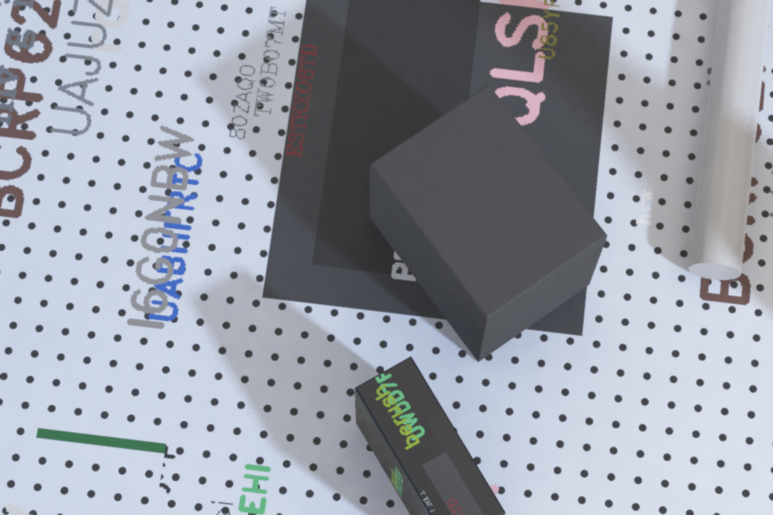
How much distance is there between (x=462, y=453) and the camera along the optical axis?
846mm

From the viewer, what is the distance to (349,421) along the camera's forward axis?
3.028 feet

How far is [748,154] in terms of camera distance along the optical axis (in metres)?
0.94

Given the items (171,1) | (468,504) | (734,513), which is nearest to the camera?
(468,504)

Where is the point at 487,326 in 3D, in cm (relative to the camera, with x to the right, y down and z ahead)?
(4.5, 3.1, 87.2)

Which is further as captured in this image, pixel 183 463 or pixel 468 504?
pixel 183 463

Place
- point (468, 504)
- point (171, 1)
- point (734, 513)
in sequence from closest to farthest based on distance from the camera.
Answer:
point (468, 504)
point (734, 513)
point (171, 1)

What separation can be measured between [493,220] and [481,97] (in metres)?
0.06

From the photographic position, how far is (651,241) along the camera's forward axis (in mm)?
950

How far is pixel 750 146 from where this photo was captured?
0.94 metres

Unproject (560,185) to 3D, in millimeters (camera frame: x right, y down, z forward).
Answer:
(77, -32, 876)

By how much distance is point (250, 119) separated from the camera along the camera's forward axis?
968mm

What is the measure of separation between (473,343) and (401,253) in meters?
0.06

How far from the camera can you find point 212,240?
0.95 m

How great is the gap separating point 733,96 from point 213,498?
31.3 centimetres

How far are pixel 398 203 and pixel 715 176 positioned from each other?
0.16 m

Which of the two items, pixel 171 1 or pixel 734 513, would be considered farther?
pixel 171 1

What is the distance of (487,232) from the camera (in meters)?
0.87

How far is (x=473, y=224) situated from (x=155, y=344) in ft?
0.56

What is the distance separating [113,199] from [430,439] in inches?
8.43

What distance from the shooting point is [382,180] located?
87.7 centimetres

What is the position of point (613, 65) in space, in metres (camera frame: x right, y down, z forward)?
(0.113, -0.096, 0.978)
